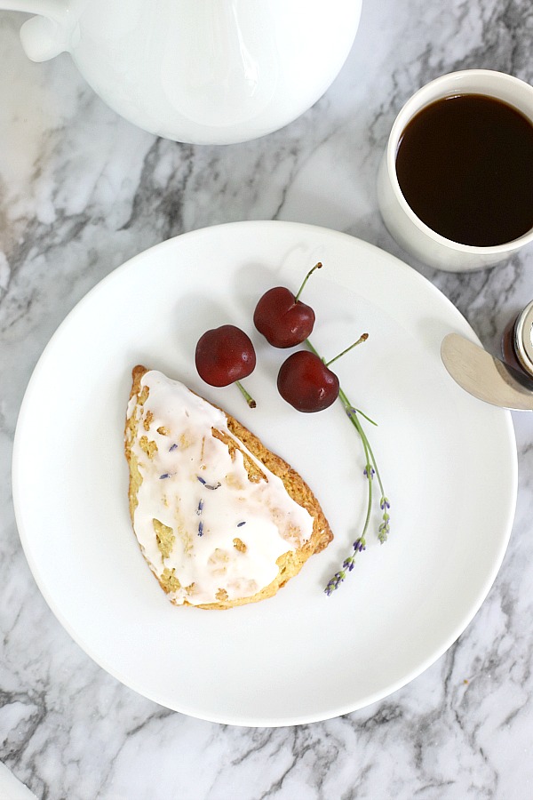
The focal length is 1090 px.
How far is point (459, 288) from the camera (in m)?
0.488
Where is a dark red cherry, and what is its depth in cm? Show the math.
Position in the image: (284, 316)
Edges: (271, 344), (319, 261)
Size in pixels = √((319 - 271)² + (344 - 261)²) = 96 px
Real size ≈ 4.0 cm
Distance = focal length × real size / size in pixels = 1090 × 4.0 / 96 = 45.4 cm
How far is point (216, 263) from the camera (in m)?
0.463
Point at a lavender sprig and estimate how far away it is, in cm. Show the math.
Position in the image: (369, 477)
Edges: (307, 339), (338, 588)
Size in pixels = √((338 - 307)² + (588 - 339)²) = 251 px
Real size ≈ 10.7 cm
Distance = focal length × real size / size in pixels = 1090 × 10.7 / 251 = 46.5 cm
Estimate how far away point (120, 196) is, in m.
0.484
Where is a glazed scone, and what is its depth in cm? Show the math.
Position in the image: (212, 500)
Edges: (132, 373), (274, 592)
Size in pixels = √((274 - 132)² + (592 - 373)²) = 261 px
Real size ≈ 11.0 cm
Distance = focal length × real size / size in pixels = 1090 × 11.0 / 261 = 45.9 cm
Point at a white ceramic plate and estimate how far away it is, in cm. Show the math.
Position in the image: (322, 446)
Edges: (91, 293), (440, 652)
Size in pixels = √((440 - 91)² + (652 - 293)²) = 501 px
Real size ≈ 21.5 cm
Distance = focal length × real size / size in pixels = 1090 × 21.5 / 501 = 46.8 cm
